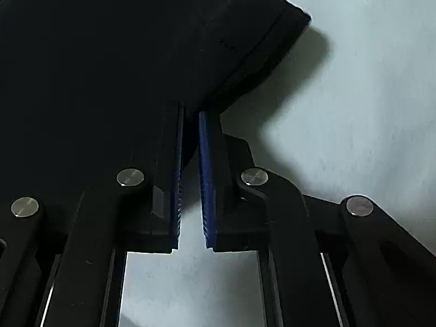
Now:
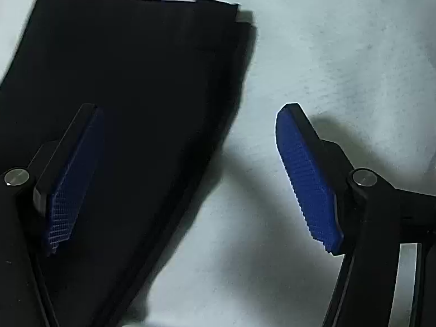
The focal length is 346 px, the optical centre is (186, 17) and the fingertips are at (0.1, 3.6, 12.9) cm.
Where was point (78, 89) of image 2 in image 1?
[106, 17]
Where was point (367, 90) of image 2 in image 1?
[407, 170]
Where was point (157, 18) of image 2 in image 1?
out of view
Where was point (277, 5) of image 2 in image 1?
[360, 27]
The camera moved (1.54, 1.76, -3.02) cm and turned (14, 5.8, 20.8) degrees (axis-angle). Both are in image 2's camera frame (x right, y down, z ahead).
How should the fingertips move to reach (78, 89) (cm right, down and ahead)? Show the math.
In image 1: (106, 17)
Lens distortion: small
With the camera's turn undone = (106, 17) rotated by (-14, -5.8, -20.8) degrees = (86, 140)
Parallax in y = 140 - 89 = 51 px
Pixels from centre = 140 - 17 = 123 px
Depth = (focal length × move down - pixels from centre × move ahead) / parallax = (346 × 1.76 - 123 × (-3.02)) / 51 = (608.96 - (-371.46)) / 51 = 980.42 / 51 = 19.2 cm
Right of the camera ≈ -6.3 cm
Down from the camera ≈ 4.2 cm
From the fingertips = (right, down, depth) - fingertips = (-6.3, 4.2, 19.2) - (0.1, 3.6, 12.9) = (-6.4, 0.6, 6.3) cm
Between the fingers? no
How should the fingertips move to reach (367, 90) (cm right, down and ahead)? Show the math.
In image 1: (407, 170)
Lens distortion: noticeable, but triangulation still works here
With the camera's turn undone = (407, 170) rotated by (-14, -5.8, -20.8) degrees = (439, 175)
Parallax in y = 175 - 90 = 85 px
Pixels from centre = 175 - 17 = 158 px
Depth = (focal length × move down - pixels from centre × move ahead) / parallax = (346 × 1.76 - 158 × (-3.02)) / 85 = (608.96 - (-477.16)) / 85 = 1086.12 / 85 = 12.8 cm
Right of the camera ≈ 7.6 cm
Down from the camera ≈ 3.0 cm
From the fingertips = (right, down, depth) - fingertips = (7.6, 3.0, 12.8) - (0.1, 3.6, 12.9) = (7.5, -0.6, -0.1) cm
Between the fingers? no
